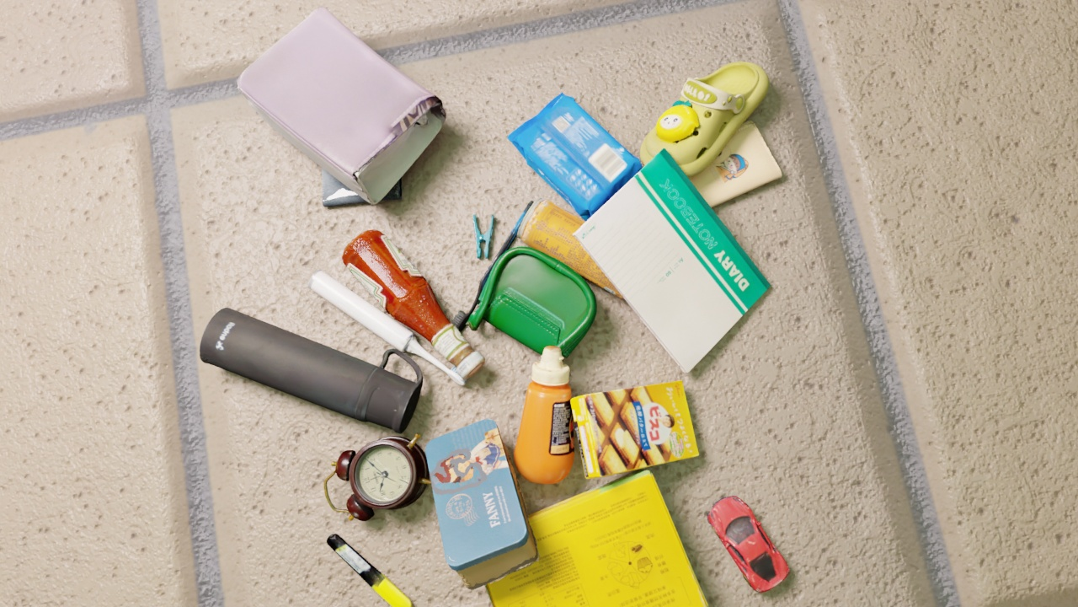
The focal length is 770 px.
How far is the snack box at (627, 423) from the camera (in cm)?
84.1
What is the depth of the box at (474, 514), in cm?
80.3
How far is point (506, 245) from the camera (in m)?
0.912
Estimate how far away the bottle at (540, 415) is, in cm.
84.2
